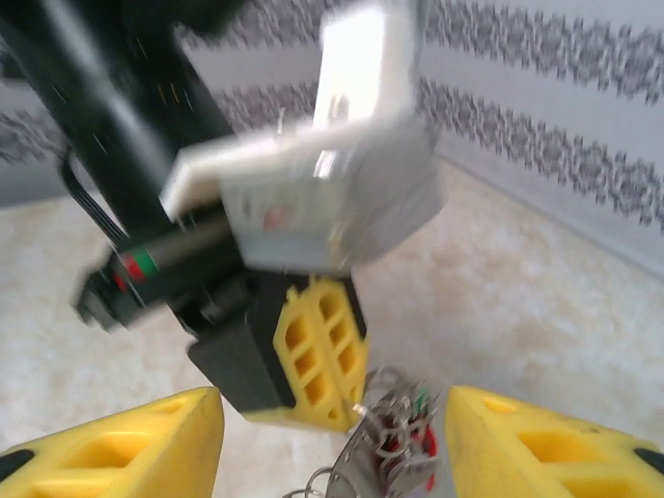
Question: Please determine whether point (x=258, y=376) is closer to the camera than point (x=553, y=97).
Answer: yes

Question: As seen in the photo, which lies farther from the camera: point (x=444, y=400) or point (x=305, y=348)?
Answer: Looks like point (x=444, y=400).

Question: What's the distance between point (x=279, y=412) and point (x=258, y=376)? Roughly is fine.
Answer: Roughly 15 millimeters in a straight line.

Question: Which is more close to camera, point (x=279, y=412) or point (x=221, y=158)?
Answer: It looks like point (x=221, y=158) is nearer.

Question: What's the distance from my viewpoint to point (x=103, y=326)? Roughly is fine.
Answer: 137 millimeters or so.

